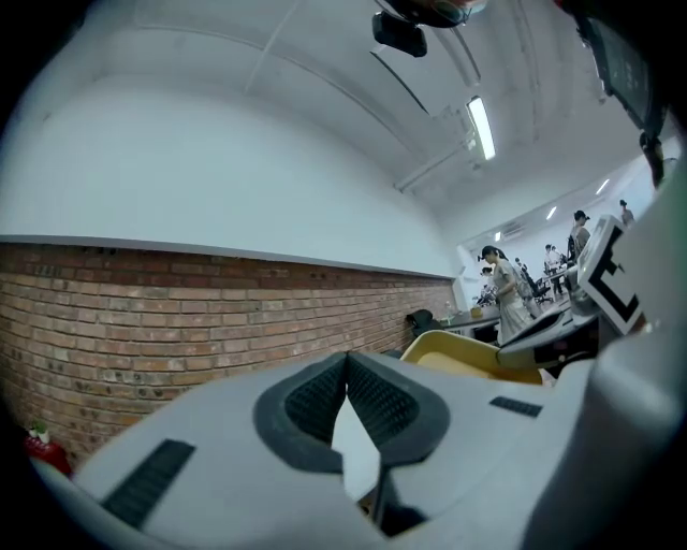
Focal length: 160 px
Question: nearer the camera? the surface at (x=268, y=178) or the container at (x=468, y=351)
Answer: the container at (x=468, y=351)

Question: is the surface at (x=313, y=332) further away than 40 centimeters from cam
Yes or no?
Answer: yes

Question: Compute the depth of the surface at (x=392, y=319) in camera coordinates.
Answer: ~132.7 centimeters

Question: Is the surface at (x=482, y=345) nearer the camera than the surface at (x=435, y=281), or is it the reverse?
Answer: the surface at (x=482, y=345)

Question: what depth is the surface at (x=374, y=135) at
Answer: ~164.2 centimeters

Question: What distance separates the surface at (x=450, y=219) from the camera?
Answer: ~307.8 centimeters

